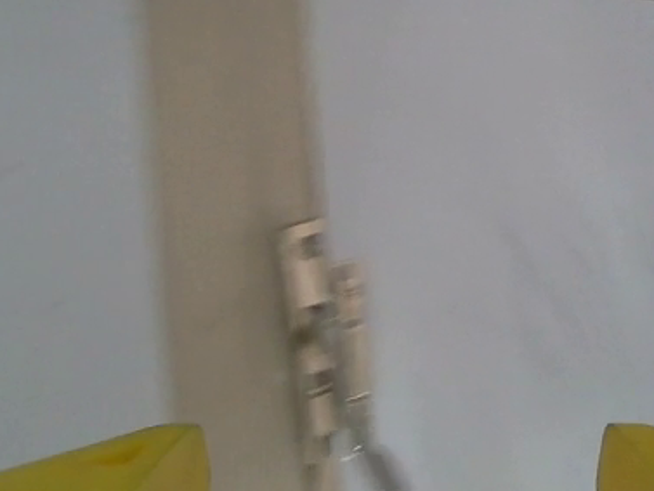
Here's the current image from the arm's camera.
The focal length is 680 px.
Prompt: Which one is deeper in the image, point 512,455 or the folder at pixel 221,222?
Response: Point 512,455 is the farther one.

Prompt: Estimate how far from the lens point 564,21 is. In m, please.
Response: I'd say 0.304 metres.

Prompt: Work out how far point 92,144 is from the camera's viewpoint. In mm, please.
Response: About 213 millimetres from the camera.

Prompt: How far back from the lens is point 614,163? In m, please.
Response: Maybe 0.318 metres.

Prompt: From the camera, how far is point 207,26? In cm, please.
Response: It's about 22.8 centimetres away.

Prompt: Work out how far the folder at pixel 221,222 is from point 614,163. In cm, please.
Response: Close to 19.8 centimetres.

